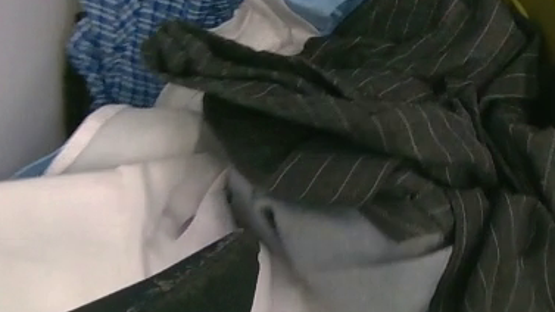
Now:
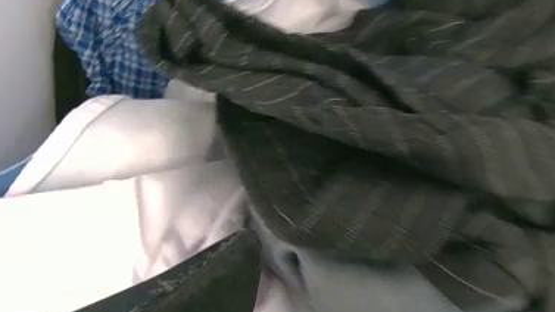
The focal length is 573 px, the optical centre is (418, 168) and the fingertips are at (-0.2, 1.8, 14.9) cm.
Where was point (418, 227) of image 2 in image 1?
[361, 183]
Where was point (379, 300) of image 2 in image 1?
[333, 237]
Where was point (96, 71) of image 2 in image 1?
[99, 90]
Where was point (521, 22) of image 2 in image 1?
[435, 42]
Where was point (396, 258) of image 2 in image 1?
[345, 205]
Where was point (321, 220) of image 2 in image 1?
[288, 180]
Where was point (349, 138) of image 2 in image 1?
[307, 118]
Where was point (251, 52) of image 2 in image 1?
[229, 65]
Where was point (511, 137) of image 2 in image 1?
[427, 117]
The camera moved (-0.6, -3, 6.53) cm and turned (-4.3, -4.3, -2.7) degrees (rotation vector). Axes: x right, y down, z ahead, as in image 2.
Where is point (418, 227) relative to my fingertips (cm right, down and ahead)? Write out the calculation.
Match in image 1: (361, 183)
Lens distortion: small
Corrected for the turn = (361, 183) rotated by (4.3, 4.3, 2.7) degrees = (405, 138)
Disparity in y = 138 - 227 = -89 px
Pixels from centre = 138 - 168 = -30 px
Depth = (focal length * move down - pixels from centre * move ahead) / disparity = (573 * (-3) - (-30) * 6.53) / (-89) = (-1719 - (-195.9)) / (-89) = -1523.1 / (-89) = 17.1 cm
Right of the camera = (x - centre x) * depth / focal length = (418 - 418) * 17.1 / 573 = 0.0 cm
Down from the camera = (y - centre y) * depth / focal length = (227 - 168) * 17.1 / 573 = 1.8 cm
Offset = (right, down, depth) - fingertips = (0.0, 1.8, 17.1) - (-0.2, 1.8, 14.9) = (0.2, 0.0, 2.2) cm
Between the fingers? maybe
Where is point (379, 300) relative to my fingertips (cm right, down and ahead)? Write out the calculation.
Match in image 1: (333, 237)
Lens distortion: small
Corrected for the turn = (333, 237) rotated by (4.3, 4.3, 2.7) degrees = (375, 190)
Disparity in y = 190 - 300 = -110 px
Pixels from centre = 190 - 168 = 22 px
Depth = (focal length * move down - pixels from centre * move ahead) / disparity = (573 * (-3) - 22 * 6.53) / (-110) = (-1719 - 143.66) / (-110) = -1862.66 / (-110) = 16.9 cm
Right of the camera = (x - centre x) * depth / focal length = (379 - 418) * 16.9 / 573 = -1.2 cm
Down from the camera = (y - centre y) * depth / focal length = (300 - 168) * 16.9 / 573 = 3.9 cm
Offset = (right, down, depth) - fingertips = (-1.2, 3.9, 16.9) - (-0.2, 1.8, 14.9) = (-1.0, 2.1, 2.0) cm
Between the fingers? no
